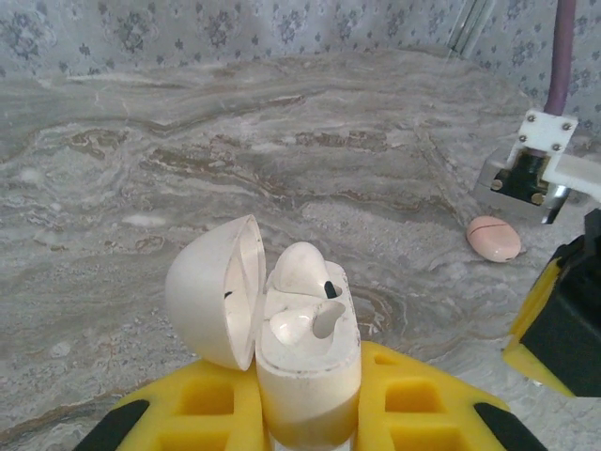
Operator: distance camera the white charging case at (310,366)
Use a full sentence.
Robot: The estimated depth of the white charging case at (310,366) from the camera is 6.2 centimeters.
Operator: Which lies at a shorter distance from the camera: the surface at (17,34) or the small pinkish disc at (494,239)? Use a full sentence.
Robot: Of the surface at (17,34) and the small pinkish disc at (494,239), nearest the camera position is the small pinkish disc at (494,239).
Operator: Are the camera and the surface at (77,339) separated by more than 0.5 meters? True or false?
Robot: False.
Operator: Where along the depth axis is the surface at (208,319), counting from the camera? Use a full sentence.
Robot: In this image, the depth of the surface at (208,319) is roughly 6.3 centimeters.
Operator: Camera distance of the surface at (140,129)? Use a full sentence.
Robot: In camera coordinates, the surface at (140,129) has a depth of 38.5 centimeters.
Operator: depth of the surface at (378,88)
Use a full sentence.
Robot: The camera is separated from the surface at (378,88) by 55.3 centimeters.
